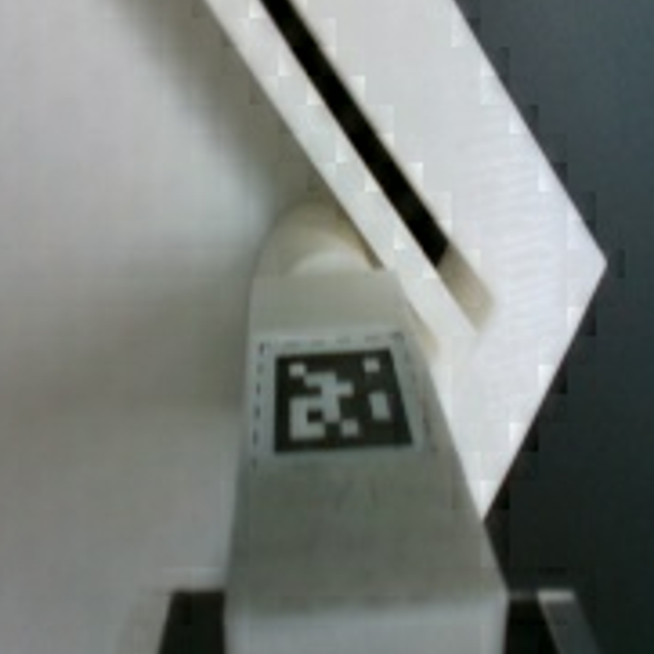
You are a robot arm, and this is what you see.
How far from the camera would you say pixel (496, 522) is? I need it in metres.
Somewhere near 0.177 metres.
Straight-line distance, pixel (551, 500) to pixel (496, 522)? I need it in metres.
Roughly 0.017 metres in a straight line.
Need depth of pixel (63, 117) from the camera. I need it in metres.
It's about 0.133 metres away.
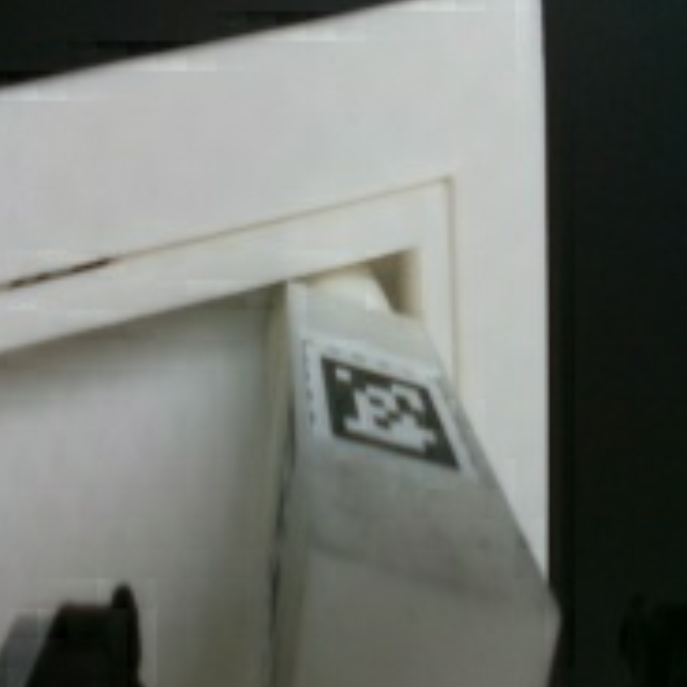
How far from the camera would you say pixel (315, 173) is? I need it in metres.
Somewhere near 0.120 metres.
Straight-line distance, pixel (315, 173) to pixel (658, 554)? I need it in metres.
Roughly 0.132 metres in a straight line.
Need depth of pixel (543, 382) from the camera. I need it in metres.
It's about 0.135 metres away.
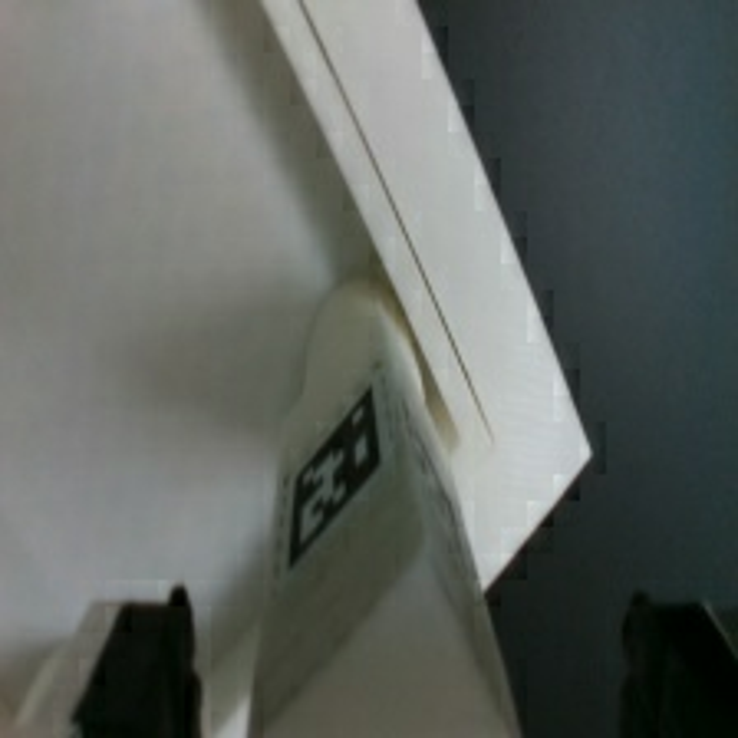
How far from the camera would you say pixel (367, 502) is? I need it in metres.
Somewhere near 0.089 metres.
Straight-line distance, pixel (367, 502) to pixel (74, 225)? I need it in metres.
Roughly 0.110 metres in a straight line.
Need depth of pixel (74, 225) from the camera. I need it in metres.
It's about 0.149 metres away.
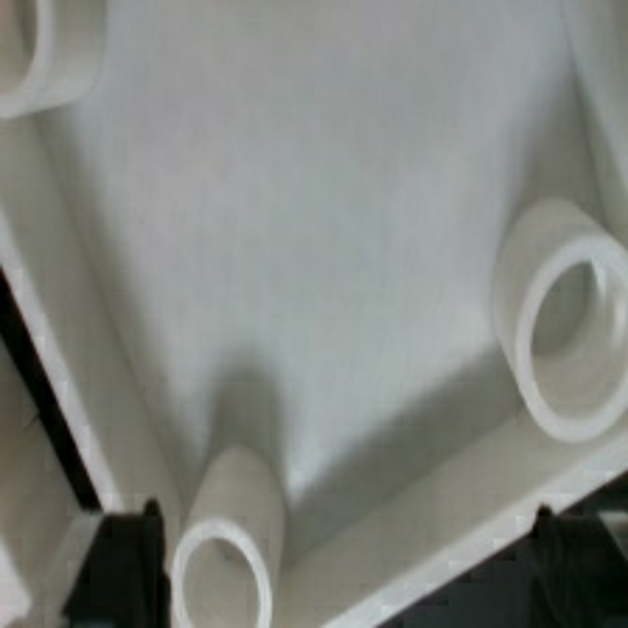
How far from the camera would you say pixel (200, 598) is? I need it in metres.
Somewhere near 0.176 metres.
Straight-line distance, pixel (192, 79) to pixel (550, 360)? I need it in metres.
Roughly 0.126 metres in a straight line.
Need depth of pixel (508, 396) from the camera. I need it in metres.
It's about 0.152 metres away.
